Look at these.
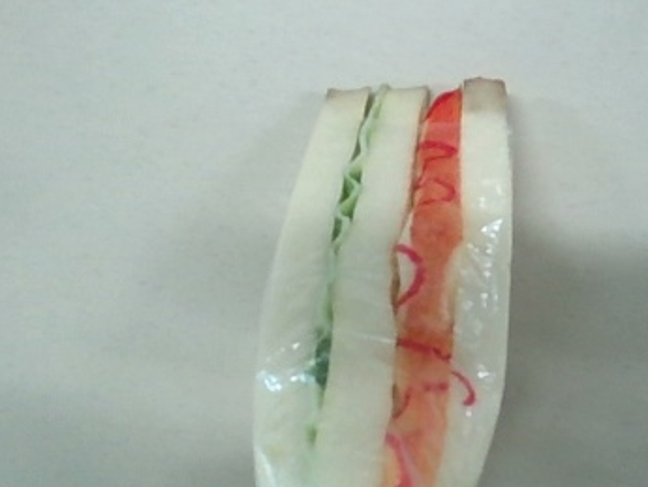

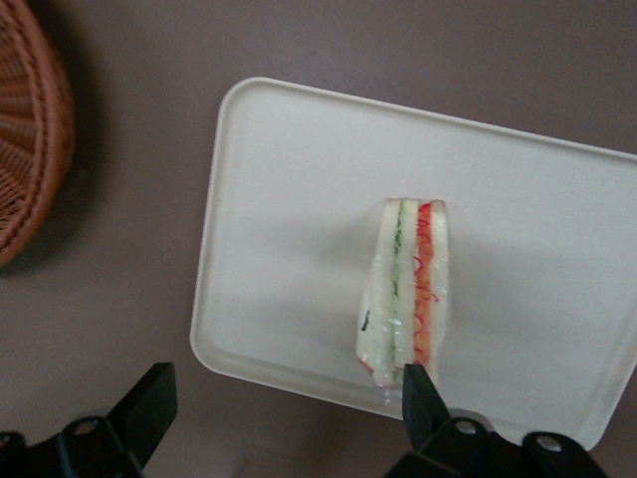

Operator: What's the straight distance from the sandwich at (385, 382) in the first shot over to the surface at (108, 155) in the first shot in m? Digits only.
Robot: 0.120
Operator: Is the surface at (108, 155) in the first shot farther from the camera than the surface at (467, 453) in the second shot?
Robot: yes
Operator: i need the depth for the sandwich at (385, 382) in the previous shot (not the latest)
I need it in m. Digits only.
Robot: 0.136
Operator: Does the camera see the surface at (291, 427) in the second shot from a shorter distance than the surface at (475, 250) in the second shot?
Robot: no
